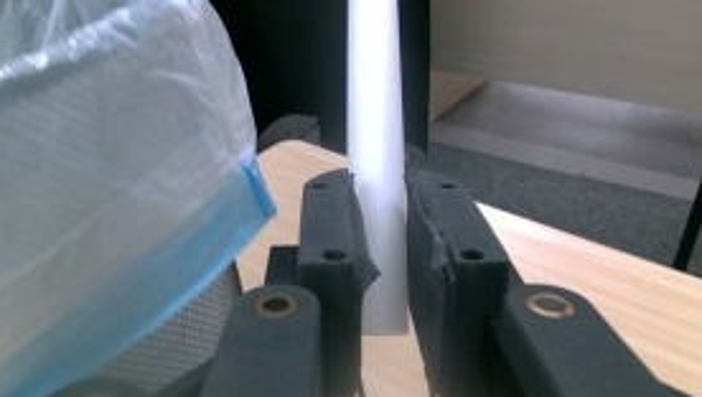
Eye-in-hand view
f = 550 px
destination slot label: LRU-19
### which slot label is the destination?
LRU-19

### ok so the stick near [377, 133] and point [675, 306], which one is further away from the camera in this shot
point [675, 306]

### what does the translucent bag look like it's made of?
It looks like thin plastic film.

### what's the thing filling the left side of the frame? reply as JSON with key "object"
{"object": "translucent plastic bag with a blue band"}

### Depth difference? point [265, 57] vs. point [34, 296]. Report lengths in m.
1.378 metres

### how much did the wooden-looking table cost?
Can't tell the table's price from a photo.

